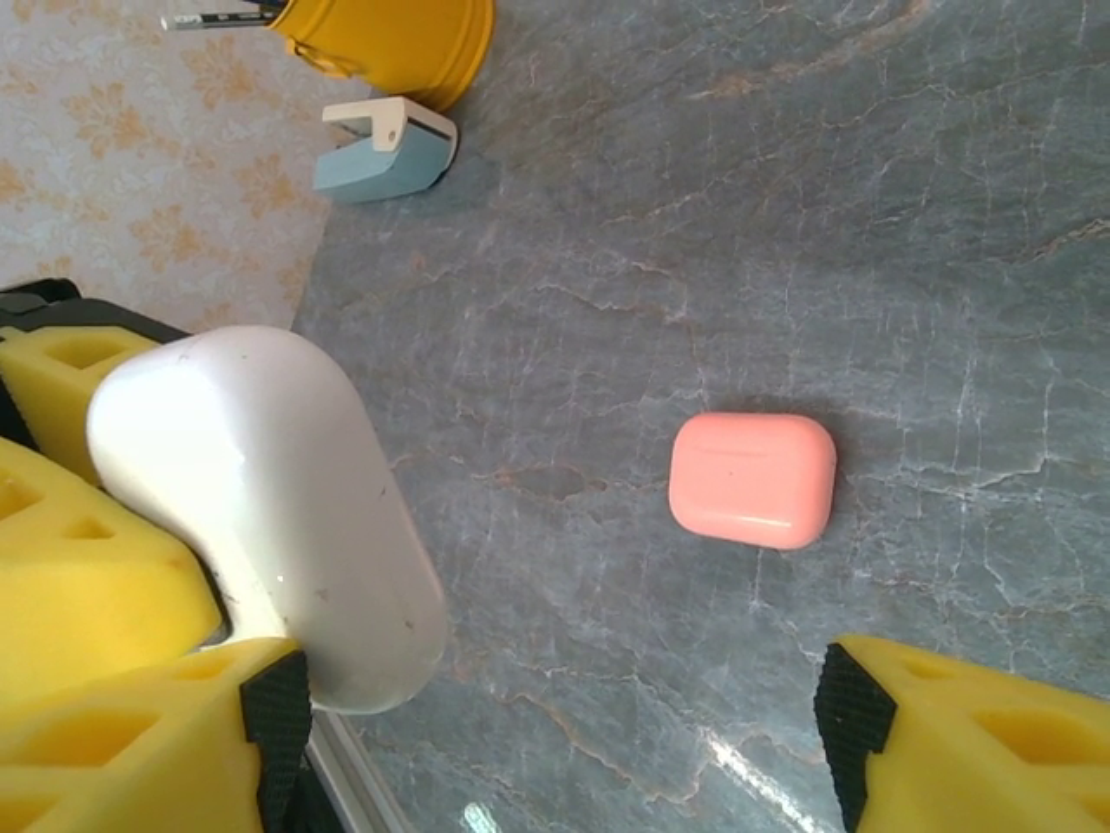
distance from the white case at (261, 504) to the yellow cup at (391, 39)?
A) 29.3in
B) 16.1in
B
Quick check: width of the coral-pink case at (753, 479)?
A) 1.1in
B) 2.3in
B
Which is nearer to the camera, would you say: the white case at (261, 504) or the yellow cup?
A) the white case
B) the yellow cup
A
